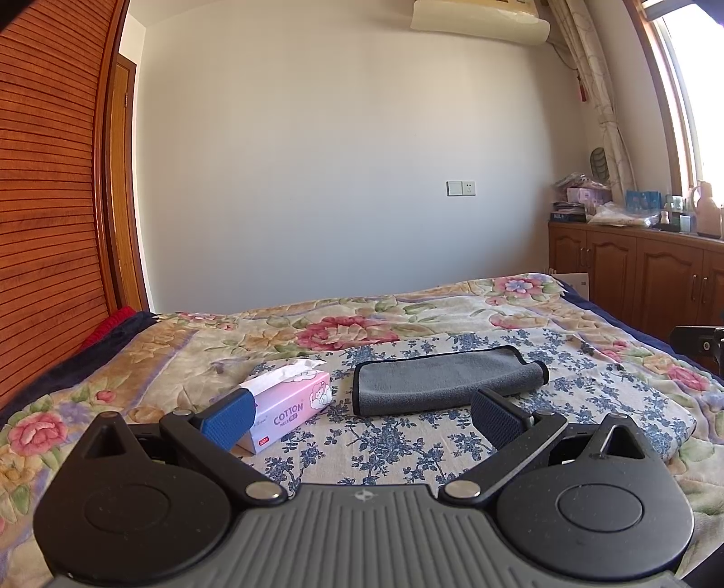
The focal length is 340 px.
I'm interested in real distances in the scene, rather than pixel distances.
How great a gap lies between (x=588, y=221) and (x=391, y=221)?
107.9 cm

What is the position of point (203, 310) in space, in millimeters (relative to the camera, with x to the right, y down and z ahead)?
(-954, -16, 1826)

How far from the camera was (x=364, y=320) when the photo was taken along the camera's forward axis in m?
0.952

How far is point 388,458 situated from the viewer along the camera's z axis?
13.91 inches

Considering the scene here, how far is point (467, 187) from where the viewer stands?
1.734 metres

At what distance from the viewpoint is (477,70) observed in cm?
153.4

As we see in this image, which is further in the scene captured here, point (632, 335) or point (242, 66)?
point (242, 66)

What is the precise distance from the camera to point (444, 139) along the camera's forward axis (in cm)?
165.7

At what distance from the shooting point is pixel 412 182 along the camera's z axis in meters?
1.716

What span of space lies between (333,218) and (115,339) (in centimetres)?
128.7

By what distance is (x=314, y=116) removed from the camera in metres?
1.582

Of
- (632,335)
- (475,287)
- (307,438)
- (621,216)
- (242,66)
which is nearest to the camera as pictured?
(307,438)

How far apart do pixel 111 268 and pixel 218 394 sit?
1.991 feet

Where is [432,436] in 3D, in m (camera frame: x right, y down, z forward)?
(0.081, 0.150, 0.385)

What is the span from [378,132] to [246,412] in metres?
1.816

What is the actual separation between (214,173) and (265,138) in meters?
0.343

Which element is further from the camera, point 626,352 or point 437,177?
point 437,177

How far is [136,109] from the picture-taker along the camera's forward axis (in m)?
1.438

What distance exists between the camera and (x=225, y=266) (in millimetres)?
1769

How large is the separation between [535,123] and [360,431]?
2076mm

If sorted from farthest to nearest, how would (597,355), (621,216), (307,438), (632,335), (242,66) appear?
(242,66) → (621,216) → (632,335) → (597,355) → (307,438)

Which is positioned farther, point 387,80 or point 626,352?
point 387,80

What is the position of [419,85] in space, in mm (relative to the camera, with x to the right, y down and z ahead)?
(304, -1279, 1559)
